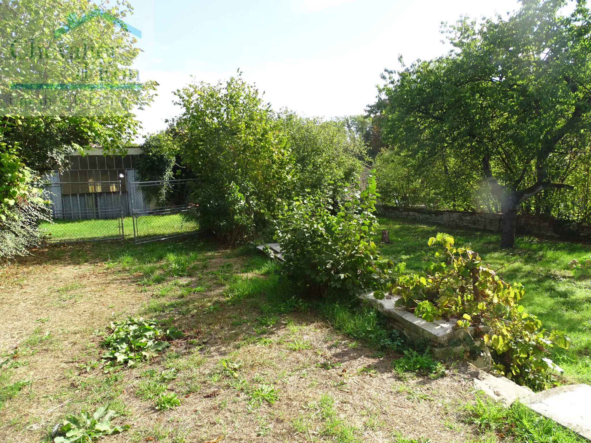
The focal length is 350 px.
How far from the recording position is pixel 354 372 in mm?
2980

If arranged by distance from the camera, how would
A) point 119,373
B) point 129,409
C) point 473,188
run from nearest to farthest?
1. point 129,409
2. point 119,373
3. point 473,188

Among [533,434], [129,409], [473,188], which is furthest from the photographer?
[473,188]

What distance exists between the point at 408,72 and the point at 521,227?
5.87 metres

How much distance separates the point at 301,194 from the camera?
9.06 m

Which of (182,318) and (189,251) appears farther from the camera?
(189,251)

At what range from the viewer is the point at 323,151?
14352 millimetres

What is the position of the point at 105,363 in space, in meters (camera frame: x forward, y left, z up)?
(3.23, 1.75, -1.32)

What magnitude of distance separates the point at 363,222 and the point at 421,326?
144cm

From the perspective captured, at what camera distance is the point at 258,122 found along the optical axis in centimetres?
958

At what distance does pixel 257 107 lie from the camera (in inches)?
379

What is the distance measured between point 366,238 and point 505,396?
7.29ft

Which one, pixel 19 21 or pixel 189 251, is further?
pixel 189 251

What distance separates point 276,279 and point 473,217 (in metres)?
9.38

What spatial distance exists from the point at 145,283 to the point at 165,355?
9.30 feet

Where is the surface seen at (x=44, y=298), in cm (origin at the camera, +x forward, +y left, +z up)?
(530, 381, -116)

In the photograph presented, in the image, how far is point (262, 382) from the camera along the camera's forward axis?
2836 mm

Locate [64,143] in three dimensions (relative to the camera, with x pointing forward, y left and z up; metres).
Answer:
(8.92, 5.88, 2.00)

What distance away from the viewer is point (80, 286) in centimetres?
589

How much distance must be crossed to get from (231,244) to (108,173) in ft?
44.8

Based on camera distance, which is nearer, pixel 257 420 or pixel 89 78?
pixel 257 420

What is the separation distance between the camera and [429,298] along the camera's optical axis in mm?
3684

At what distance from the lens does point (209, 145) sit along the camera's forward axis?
30.0 feet
